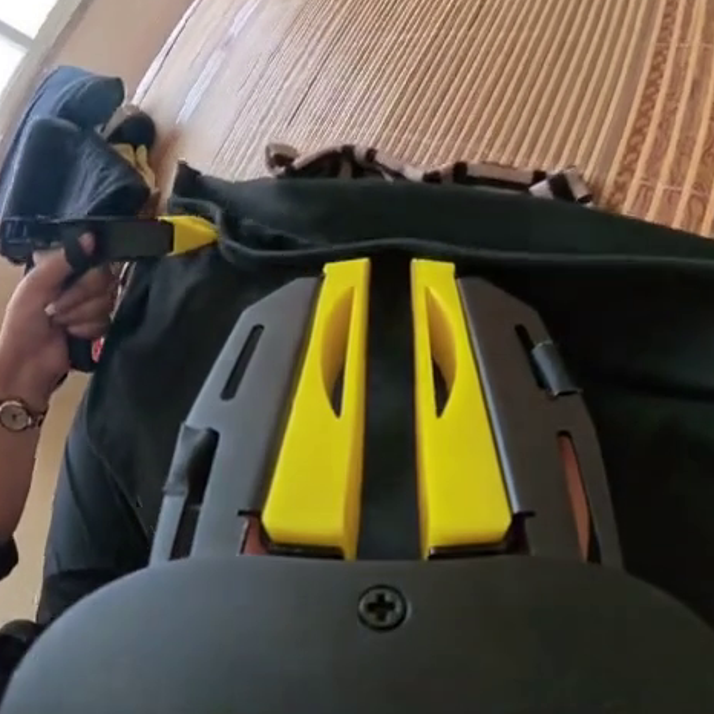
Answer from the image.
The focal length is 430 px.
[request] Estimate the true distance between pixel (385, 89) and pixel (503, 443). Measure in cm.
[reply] 31.3 cm
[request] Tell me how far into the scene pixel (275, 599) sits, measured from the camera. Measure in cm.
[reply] 5.1 cm
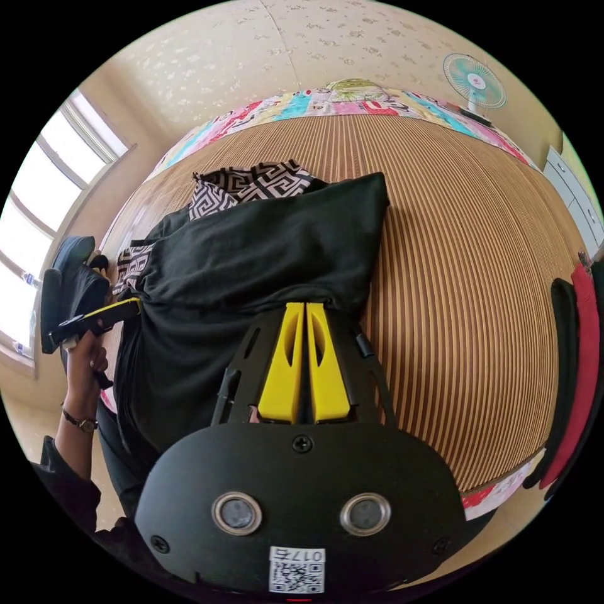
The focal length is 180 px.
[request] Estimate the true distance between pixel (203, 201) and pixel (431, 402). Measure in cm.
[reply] 45.9 cm
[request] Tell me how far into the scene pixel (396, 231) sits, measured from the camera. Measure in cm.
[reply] 19.2 cm
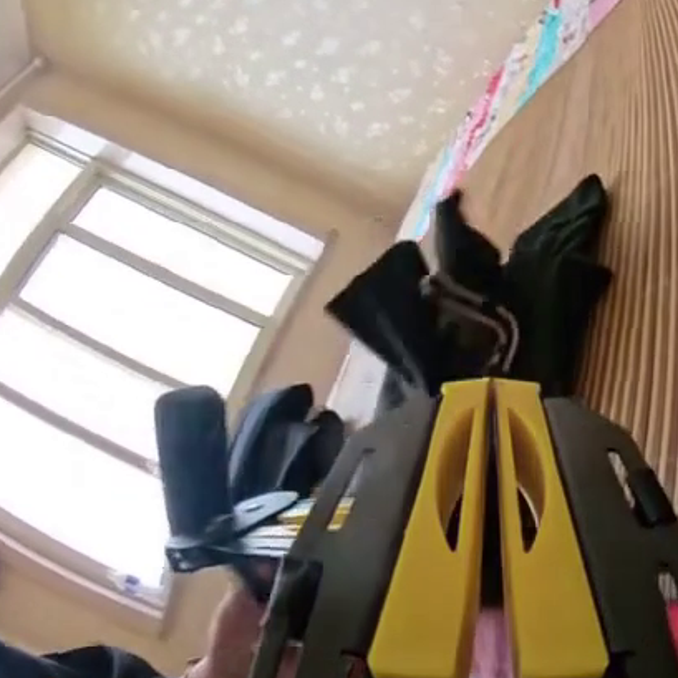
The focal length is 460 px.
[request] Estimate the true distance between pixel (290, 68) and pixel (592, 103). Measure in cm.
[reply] 188.5 cm
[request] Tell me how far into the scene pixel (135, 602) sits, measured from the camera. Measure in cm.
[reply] 174.6 cm
